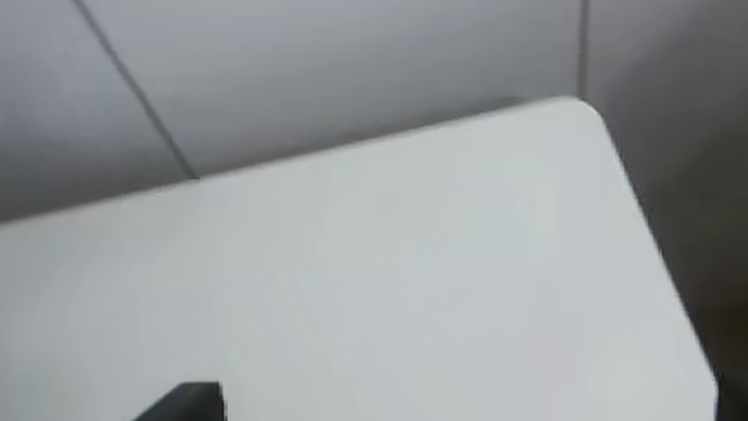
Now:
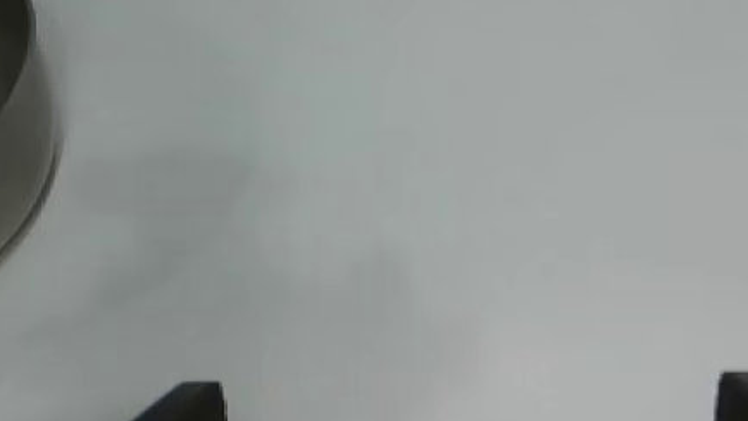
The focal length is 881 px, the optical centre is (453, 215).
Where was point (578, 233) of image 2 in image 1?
out of view
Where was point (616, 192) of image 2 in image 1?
out of view
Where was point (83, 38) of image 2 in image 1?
out of view
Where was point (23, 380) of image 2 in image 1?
out of view
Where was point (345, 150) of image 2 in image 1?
out of view
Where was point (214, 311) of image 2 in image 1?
out of view
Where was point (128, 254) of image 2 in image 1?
out of view
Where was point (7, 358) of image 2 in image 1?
out of view
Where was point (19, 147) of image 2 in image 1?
out of view
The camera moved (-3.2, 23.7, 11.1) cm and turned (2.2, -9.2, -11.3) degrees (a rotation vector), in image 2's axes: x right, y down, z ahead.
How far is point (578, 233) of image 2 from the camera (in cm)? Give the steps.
In image 1: out of view, so can't triangulate
Depth ≈ 40.5 cm
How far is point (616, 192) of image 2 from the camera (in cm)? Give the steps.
In image 1: out of view, so can't triangulate
Depth ≈ 41.8 cm
